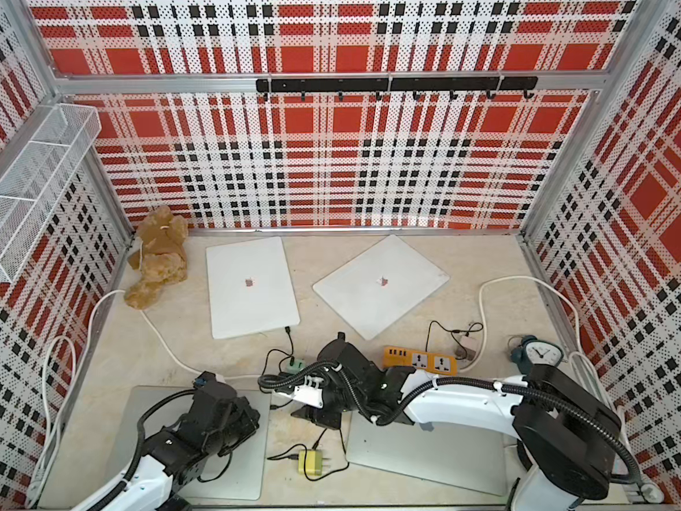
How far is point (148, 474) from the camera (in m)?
0.567
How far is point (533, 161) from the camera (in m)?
1.107
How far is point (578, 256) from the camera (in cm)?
106.0
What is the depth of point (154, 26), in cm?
83.6
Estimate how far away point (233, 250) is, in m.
1.187
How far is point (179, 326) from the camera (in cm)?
105.2
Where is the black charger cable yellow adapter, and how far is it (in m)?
(310, 462), 0.809 m
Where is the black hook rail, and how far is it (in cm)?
(415, 86), 90.6 cm
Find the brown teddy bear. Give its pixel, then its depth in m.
(161, 258), 0.971 m
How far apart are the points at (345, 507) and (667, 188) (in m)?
0.845
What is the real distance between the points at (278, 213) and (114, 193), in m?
0.452
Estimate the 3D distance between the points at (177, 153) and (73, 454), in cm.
71.9
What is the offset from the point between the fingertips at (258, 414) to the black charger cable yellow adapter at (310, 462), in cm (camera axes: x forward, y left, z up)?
-5.5, -10.7, -7.4
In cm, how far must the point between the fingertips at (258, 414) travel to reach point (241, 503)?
16.2
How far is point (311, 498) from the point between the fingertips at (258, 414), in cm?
18.7
